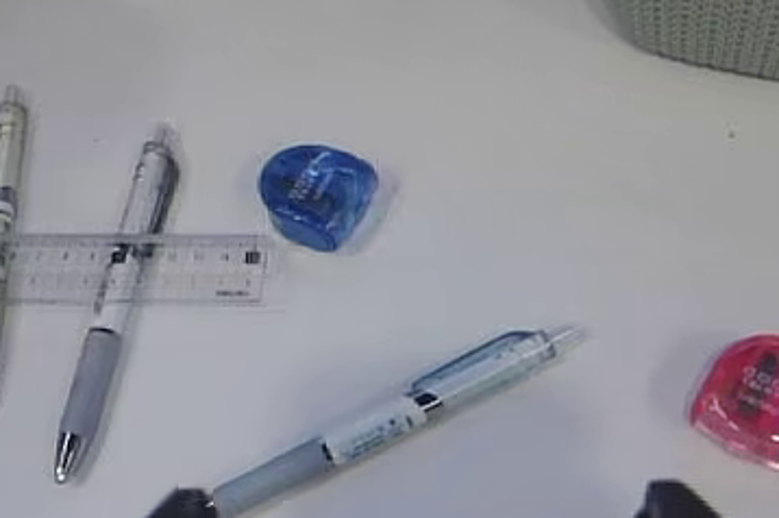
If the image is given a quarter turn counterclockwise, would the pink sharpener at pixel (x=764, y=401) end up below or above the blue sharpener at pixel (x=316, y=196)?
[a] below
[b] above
b
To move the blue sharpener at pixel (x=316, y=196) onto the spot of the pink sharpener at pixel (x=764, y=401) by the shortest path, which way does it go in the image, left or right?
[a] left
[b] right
b
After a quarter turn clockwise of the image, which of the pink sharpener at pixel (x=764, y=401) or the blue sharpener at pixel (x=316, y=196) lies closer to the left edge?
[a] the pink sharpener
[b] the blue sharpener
a
